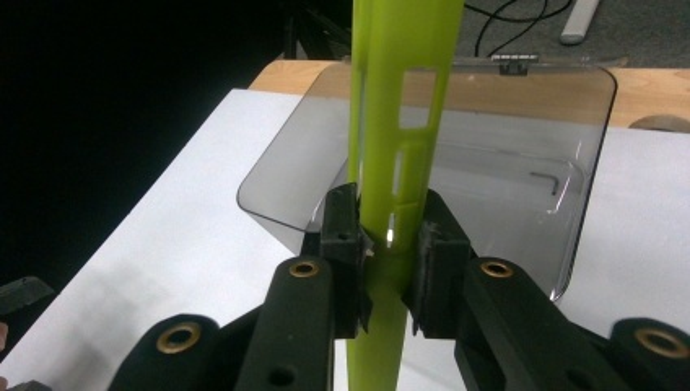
Input: distance camera the small hex key seen at [552, 178]
Tell me briefly.
Output: About 29.6 centimetres from the camera.
Input: From the camera's point of view, which is nearer: the box seen at [503, 171] or the case seen at [399, 147]? Tell me briefly.
Output: The case is nearer.
Input: Please compute the straight-line distance between the surface at [56, 30] and the box seen at [503, 171]. Tell me briefly.
Output: roughly 81.9 centimetres
Input: In this picture, how far from the camera is the surface at [640, 272]? Tell me briefly.
Output: 23.7 centimetres from the camera.
Input: Depth reading at the surface at [269, 228]? Tell me briefly.
Output: Maybe 28.3 centimetres.
Input: Determine whether the surface at [78, 70] is located at a distance greater than 50 centimetres from the camera. Yes or no?
Output: yes
Input: the surface at [484, 224] vs the surface at [222, 305], which is further away
Tell me briefly.
Output: That would be the surface at [222, 305].
